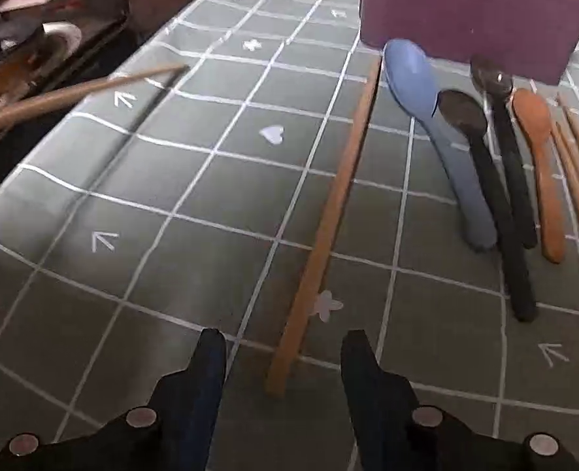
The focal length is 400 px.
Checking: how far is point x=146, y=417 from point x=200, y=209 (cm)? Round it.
They're about 11 centimetres apart.
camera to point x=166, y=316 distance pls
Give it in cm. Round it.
Its depth is about 14 centimetres.
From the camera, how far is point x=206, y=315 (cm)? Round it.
That's 14 centimetres.
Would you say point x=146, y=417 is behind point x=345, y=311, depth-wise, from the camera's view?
No
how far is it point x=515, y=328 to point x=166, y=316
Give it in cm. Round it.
Best guess: 14 centimetres.
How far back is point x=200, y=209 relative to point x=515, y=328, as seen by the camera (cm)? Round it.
Point x=200, y=209 is farther by 4 centimetres.
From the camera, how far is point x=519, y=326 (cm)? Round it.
Estimated at 14 centimetres.
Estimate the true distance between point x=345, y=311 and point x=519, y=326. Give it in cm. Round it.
~7 centimetres
